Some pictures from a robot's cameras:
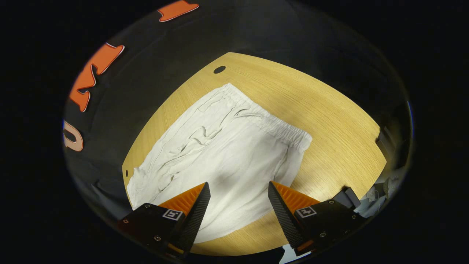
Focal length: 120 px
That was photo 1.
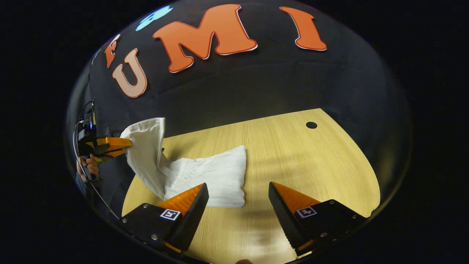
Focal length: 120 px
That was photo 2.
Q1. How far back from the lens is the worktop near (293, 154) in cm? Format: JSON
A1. {"result_cm": 35.7}

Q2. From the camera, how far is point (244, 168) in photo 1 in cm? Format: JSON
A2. {"result_cm": 19.9}

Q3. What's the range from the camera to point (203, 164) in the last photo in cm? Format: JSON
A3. {"result_cm": 40.4}

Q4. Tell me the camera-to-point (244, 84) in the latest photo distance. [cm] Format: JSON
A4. {"result_cm": 42.6}

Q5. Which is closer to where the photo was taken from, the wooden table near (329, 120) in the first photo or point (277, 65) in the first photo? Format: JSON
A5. {"result": "wooden table near (329, 120) in the first photo"}

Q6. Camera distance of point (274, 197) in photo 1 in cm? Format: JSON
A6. {"result_cm": 10.8}

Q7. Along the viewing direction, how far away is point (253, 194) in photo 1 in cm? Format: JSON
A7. {"result_cm": 17.3}

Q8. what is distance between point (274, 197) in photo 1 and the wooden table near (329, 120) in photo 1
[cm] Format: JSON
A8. {"result_cm": 20.6}

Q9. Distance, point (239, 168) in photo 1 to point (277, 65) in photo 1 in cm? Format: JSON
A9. {"result_cm": 36.7}

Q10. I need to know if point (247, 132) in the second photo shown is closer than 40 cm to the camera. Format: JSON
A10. {"result": false}

